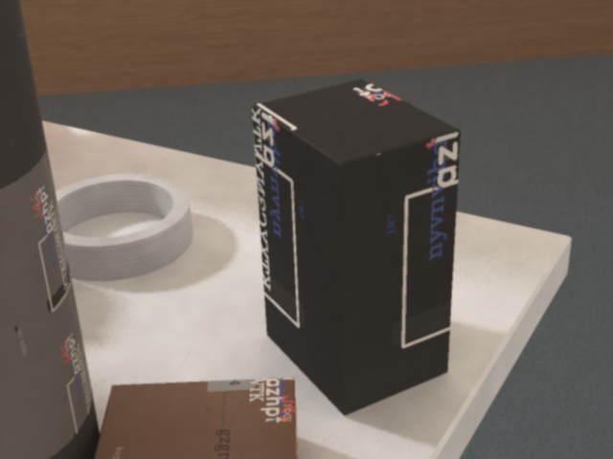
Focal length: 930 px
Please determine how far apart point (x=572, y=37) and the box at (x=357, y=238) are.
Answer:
approx. 130.3 inches
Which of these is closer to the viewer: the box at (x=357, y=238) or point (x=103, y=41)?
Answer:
the box at (x=357, y=238)
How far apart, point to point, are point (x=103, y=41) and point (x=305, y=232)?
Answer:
approx. 118.3 inches
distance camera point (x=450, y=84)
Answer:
approx. 129.7 inches
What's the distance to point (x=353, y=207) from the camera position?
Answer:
approx. 15.1 inches
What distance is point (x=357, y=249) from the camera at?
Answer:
approx. 15.5 inches
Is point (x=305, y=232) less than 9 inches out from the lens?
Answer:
no
